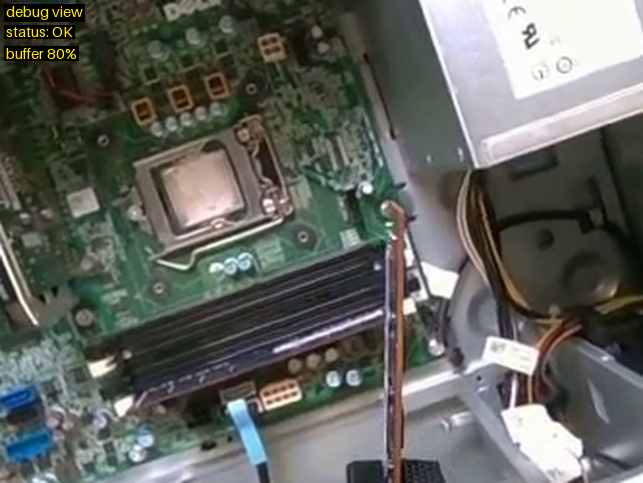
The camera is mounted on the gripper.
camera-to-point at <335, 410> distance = 390 mm
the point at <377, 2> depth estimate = 300 mm
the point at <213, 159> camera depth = 364 mm
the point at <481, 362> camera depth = 387 mm
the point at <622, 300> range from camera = 356 mm
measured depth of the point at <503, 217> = 383 mm
